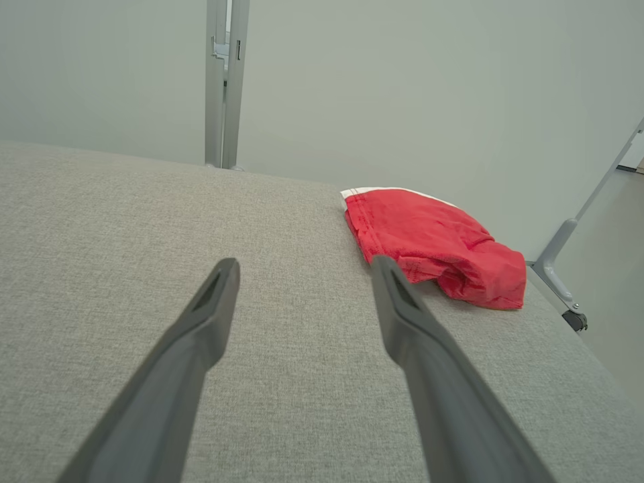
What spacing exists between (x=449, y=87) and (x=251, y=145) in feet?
1.484

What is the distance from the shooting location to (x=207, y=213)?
0.330 metres

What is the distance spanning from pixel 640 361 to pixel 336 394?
4.612 ft

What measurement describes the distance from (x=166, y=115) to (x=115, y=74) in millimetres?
120

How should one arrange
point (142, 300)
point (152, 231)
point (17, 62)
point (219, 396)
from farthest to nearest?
point (17, 62) → point (152, 231) → point (142, 300) → point (219, 396)

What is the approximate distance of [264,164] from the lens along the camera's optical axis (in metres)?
0.781

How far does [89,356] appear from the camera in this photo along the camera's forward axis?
184 millimetres

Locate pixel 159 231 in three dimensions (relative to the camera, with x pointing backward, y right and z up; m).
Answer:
(-0.288, -0.146, 0.009)

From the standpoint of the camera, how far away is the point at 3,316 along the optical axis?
0.188 metres

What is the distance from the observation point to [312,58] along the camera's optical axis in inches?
26.47

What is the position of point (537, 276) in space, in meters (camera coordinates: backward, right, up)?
(-1.042, 0.643, -0.103)

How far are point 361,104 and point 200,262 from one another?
59.7 cm

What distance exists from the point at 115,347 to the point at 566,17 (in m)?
0.958

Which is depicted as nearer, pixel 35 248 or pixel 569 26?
pixel 35 248

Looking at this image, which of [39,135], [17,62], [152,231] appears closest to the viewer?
[152,231]

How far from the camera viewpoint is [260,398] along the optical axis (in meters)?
0.193

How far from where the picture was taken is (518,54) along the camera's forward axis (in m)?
0.724

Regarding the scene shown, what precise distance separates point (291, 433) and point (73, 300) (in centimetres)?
16.6

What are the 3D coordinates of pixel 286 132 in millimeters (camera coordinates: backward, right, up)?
(-747, -81, 247)

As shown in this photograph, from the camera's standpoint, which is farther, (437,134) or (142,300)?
(437,134)

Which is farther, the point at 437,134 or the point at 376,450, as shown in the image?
the point at 437,134

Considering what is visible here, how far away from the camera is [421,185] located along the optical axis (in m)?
0.868

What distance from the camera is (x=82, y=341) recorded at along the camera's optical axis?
190 mm
